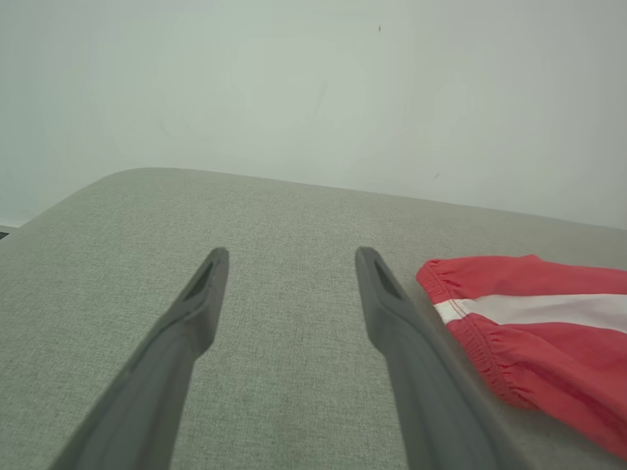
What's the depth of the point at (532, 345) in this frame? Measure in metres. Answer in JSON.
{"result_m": 0.216}

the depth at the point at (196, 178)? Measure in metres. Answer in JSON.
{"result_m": 0.474}

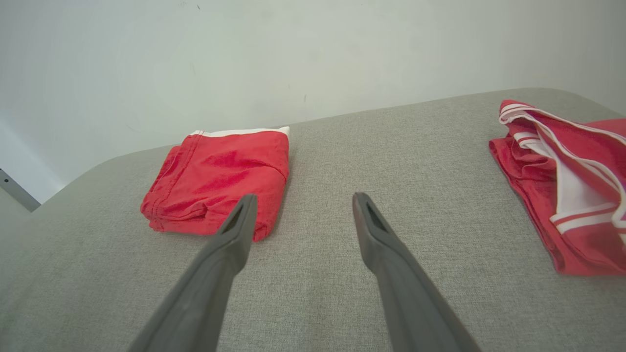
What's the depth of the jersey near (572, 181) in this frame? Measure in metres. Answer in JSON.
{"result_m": 0.174}

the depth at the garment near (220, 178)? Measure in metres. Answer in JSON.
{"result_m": 0.273}

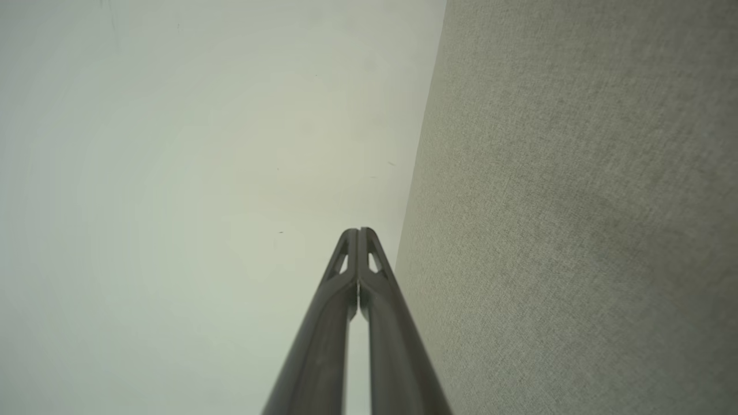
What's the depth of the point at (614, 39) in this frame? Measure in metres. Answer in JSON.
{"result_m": 0.131}

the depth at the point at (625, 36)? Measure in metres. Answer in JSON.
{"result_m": 0.126}

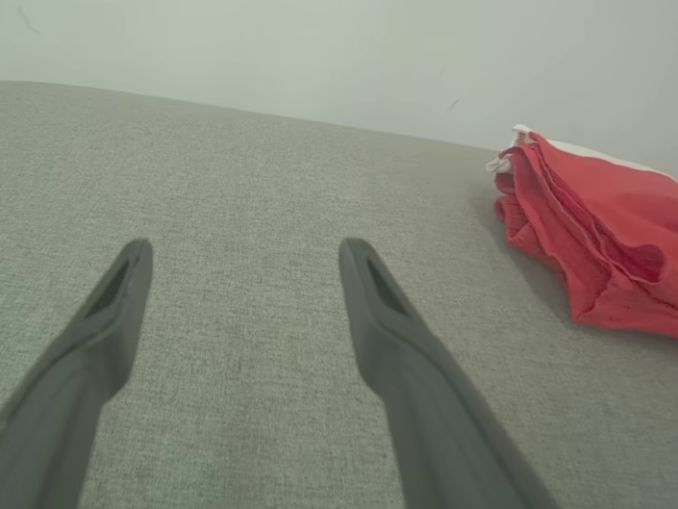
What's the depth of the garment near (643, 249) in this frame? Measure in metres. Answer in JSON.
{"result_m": 0.275}

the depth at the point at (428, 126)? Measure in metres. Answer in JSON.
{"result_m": 0.694}

